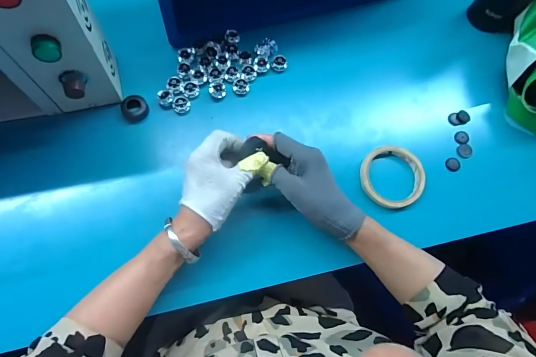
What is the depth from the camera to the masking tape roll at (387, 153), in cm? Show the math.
Opposite edges: (359, 178), (426, 178)
Actual span parallel to the image plane ≈ 9.7 cm
Span in the image = 426 − 359 = 67 px
Focal length ≈ 330 px
Distance = focal length × actual span ÷ span in the image = 330 × 9.7 ÷ 67 = 47.8 cm
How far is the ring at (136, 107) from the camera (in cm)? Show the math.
Opposite edges: (120, 108), (149, 108)
Actual span parallel to the image plane ≈ 4.4 cm
Span in the image = 149 − 120 = 29 px
Distance = focal length × actual span ÷ span in the image = 330 × 4.4 ÷ 29 = 50.1 cm
